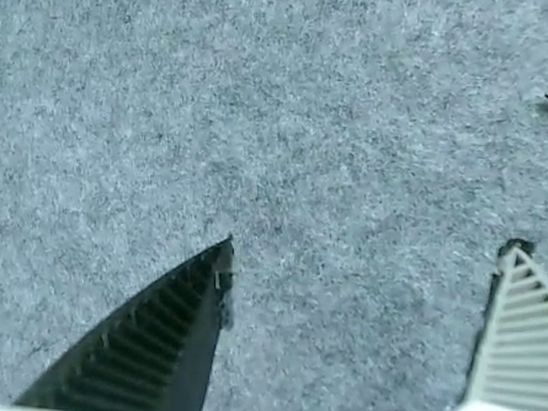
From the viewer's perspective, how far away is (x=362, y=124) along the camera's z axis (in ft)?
0.593

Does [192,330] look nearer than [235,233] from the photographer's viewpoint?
Yes

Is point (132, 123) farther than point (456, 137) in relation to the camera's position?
Yes

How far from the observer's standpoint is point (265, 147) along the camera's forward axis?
19.4 cm

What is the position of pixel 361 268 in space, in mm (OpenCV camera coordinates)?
(27, 20, 176)

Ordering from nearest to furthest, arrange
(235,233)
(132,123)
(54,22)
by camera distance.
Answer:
(235,233) < (132,123) < (54,22)

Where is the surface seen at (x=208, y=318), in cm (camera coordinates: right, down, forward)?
(-1.4, 2.4, 11.8)

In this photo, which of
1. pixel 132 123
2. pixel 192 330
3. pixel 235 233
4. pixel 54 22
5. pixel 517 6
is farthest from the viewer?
pixel 54 22

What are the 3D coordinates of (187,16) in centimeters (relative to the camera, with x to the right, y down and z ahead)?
(-3.4, -7.4, 21.4)

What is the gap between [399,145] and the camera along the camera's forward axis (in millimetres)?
176

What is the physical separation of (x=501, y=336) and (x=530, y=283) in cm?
1.8

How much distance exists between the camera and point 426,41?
176 millimetres

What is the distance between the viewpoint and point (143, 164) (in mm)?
213

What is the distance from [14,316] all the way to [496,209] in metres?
0.189

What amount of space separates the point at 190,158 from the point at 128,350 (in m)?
0.116

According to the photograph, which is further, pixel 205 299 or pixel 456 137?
pixel 456 137

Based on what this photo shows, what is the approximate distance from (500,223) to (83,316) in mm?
153

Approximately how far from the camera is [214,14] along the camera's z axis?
0.209 metres

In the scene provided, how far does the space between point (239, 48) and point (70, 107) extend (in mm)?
81

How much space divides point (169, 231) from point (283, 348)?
0.060 meters

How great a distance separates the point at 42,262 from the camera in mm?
227

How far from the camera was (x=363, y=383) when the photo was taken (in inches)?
6.75

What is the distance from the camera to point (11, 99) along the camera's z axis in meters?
0.247
